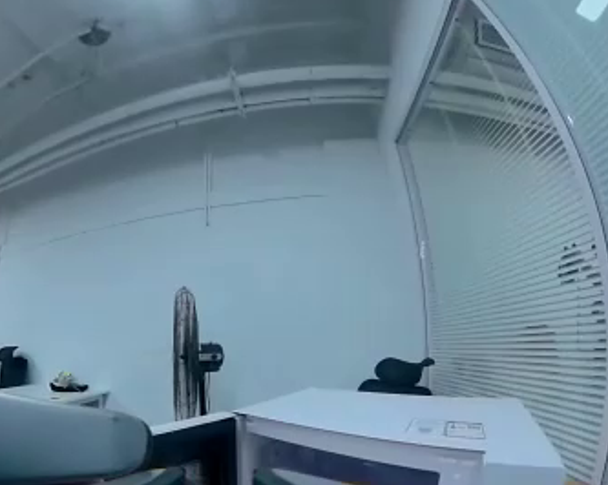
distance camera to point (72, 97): 1.86m
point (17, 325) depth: 1.60m
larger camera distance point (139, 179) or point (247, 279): point (139, 179)
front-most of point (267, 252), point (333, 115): point (267, 252)
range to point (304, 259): 1.90m
